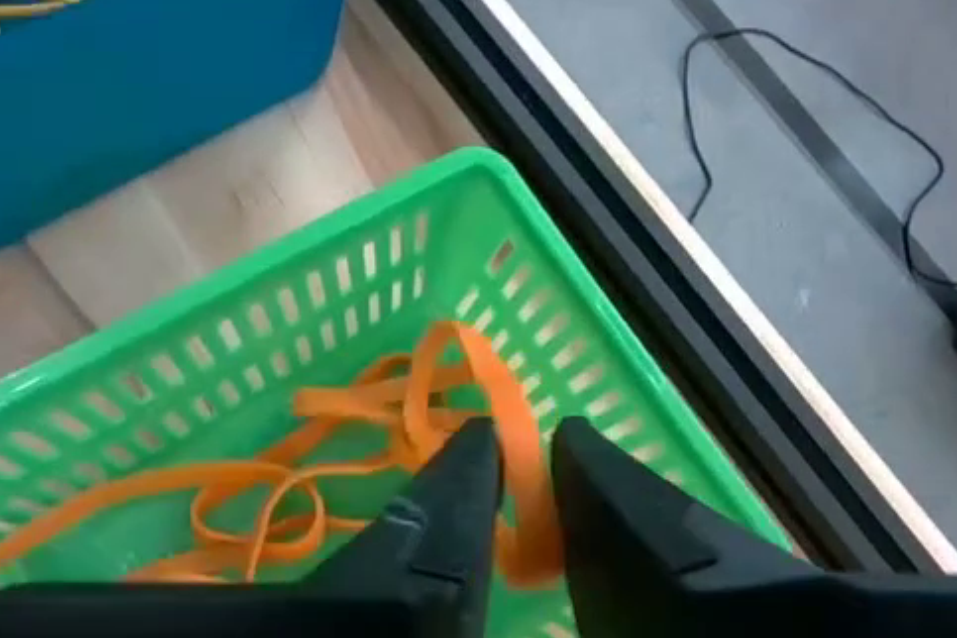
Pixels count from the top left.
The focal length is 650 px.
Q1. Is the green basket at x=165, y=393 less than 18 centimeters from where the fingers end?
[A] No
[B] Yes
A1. B

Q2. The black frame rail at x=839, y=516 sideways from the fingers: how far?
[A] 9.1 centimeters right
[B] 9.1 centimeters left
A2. A

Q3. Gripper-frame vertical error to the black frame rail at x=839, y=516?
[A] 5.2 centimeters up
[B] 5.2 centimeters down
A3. B

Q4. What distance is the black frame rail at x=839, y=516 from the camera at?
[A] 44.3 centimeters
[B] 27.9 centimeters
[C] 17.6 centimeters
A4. C

